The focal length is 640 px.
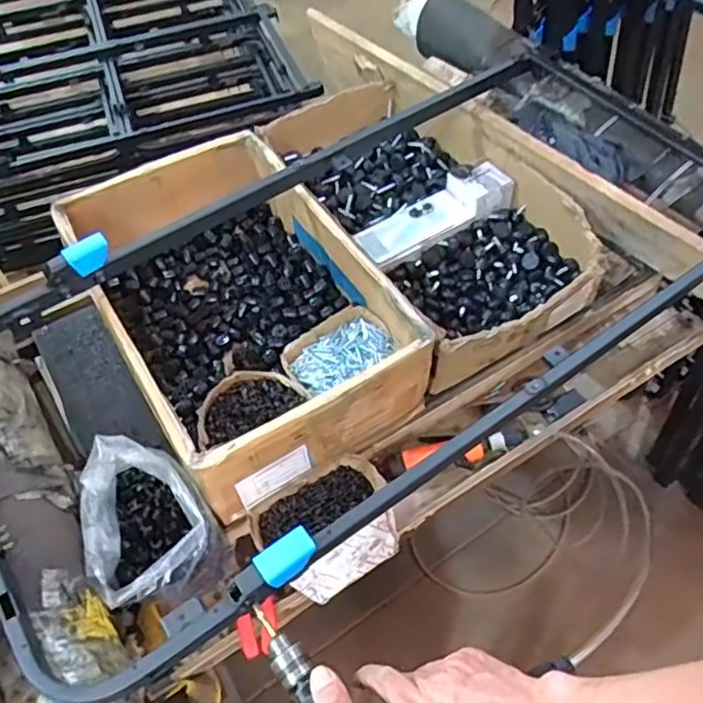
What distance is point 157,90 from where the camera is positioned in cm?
229.6

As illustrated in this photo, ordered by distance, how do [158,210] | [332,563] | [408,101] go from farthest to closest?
[408,101] > [158,210] > [332,563]

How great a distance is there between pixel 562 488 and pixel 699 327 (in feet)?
1.94

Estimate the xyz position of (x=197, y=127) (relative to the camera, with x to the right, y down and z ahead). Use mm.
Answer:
(-491, -715, 2054)

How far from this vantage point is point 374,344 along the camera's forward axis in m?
0.93

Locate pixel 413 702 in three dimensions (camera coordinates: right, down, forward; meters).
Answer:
(0.049, 0.281, 0.514)

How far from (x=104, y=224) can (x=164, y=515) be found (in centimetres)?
47.9

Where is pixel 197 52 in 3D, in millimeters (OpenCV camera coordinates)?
(-534, -1039, 2236)

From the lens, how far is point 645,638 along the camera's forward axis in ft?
4.42

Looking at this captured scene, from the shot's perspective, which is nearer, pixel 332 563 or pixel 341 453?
pixel 332 563

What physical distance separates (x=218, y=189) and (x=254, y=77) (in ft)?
4.01

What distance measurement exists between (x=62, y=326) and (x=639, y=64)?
1364mm

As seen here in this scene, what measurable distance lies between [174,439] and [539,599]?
3.290ft

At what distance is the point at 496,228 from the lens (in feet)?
3.54

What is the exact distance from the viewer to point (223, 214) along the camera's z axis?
1.03 metres

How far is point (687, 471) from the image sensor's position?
1.61 m

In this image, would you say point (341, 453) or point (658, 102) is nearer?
point (341, 453)

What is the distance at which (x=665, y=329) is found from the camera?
1090 millimetres

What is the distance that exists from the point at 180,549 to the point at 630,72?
1.43m

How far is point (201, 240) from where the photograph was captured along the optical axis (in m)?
1.12

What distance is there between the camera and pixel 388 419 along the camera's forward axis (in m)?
0.92

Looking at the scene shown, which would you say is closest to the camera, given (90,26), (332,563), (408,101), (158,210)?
(332,563)
